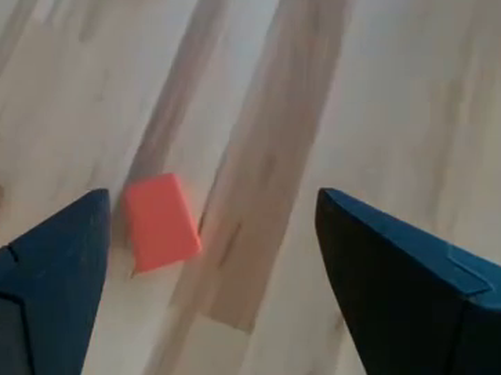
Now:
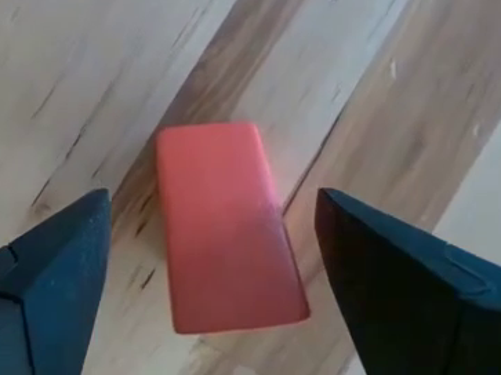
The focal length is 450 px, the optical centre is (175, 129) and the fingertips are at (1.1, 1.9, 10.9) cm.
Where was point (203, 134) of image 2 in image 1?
[146, 183]
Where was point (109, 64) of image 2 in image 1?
[91, 157]
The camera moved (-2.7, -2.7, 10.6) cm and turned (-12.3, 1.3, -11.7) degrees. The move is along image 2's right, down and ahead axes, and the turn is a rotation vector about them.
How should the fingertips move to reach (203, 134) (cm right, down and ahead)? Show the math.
Same point in image 1: (146, 183)
Lens distortion: small
With the camera's turn undone = (146, 183) rotated by (12.3, -1.3, 11.7) degrees = (135, 79)
Disparity in x = 135 - 203 = -68 px
Pixels from centre = 135 - 175 = -40 px
Depth = (focal length * move right - pixels from centre * move ahead) / disparity = (450 * (-2.7) - (-40) * 10.6) / (-68) = (-1215 - (-424)) / (-68) = -791 / (-68) = 11.6 cm
Right of the camera = (x - centre x) * depth / focal length = (203 - 175) * 11.6 / 450 = 0.7 cm
Down from the camera = (y - centre y) * depth / focal length = (134 - 129) * 11.6 / 450 = 0.1 cm
From the fingertips = (right, down, depth) - fingertips = (0.7, 0.1, 11.6) - (1.1, 1.9, 10.9) = (-0.4, -1.8, 0.7) cm
Is that point where the fingertips would close? maybe
